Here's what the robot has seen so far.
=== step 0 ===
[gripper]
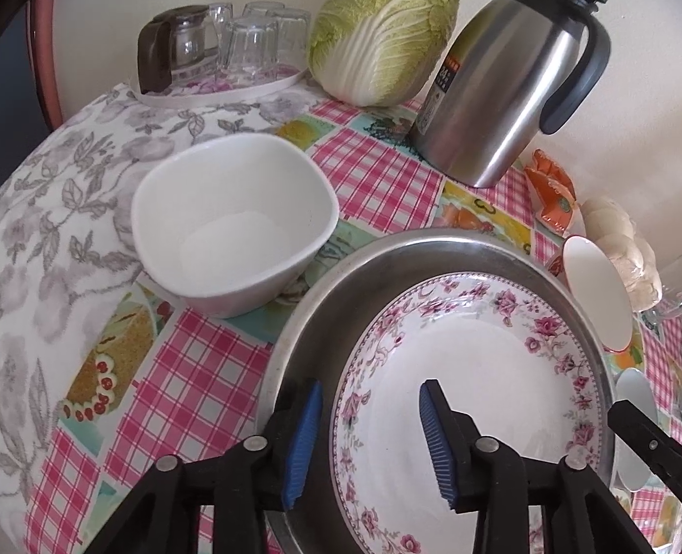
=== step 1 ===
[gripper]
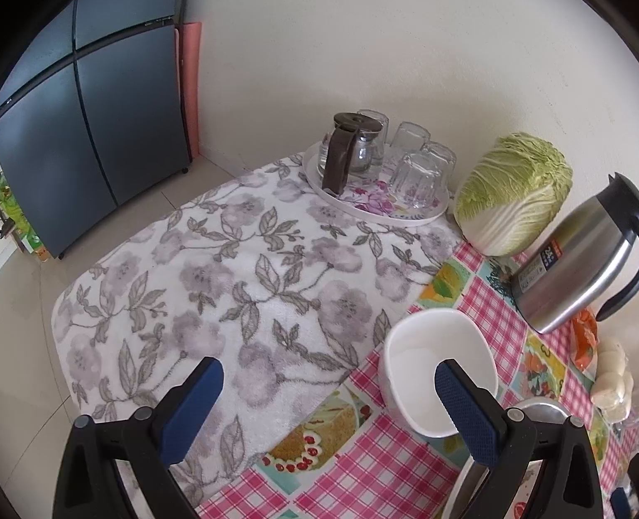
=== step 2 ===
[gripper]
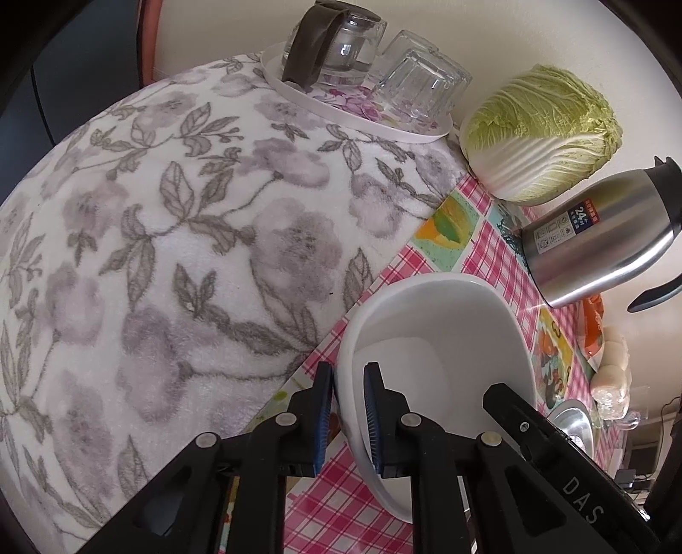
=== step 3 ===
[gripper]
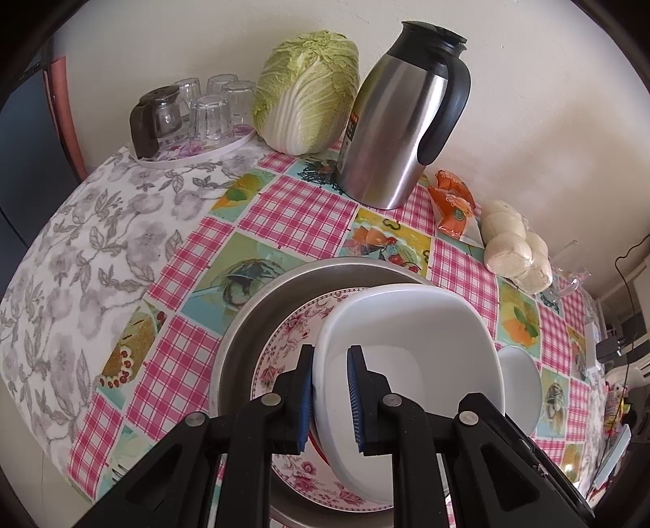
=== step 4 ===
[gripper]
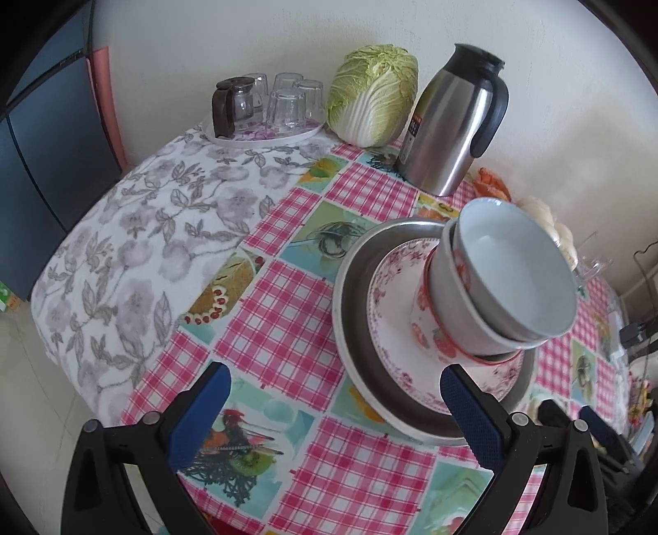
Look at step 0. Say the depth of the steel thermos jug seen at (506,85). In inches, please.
8.3
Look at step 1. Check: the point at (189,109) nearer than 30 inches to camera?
no
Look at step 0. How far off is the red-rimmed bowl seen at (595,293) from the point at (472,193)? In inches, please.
6.7
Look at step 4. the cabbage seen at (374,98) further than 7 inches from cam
yes
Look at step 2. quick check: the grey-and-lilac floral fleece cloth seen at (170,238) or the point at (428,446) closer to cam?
point at (428,446)
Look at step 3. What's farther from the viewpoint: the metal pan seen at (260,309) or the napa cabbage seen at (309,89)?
napa cabbage
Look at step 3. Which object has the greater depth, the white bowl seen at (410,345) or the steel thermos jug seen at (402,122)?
steel thermos jug
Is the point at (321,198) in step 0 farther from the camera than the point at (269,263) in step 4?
no
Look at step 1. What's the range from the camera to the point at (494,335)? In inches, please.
10.4
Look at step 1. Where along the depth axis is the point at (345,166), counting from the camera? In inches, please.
14.2
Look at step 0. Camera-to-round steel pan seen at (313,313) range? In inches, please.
5.1
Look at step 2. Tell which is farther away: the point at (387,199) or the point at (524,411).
point at (387,199)
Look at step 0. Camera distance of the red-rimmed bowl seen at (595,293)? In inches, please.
8.9
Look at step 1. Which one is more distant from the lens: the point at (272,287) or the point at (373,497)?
point at (272,287)
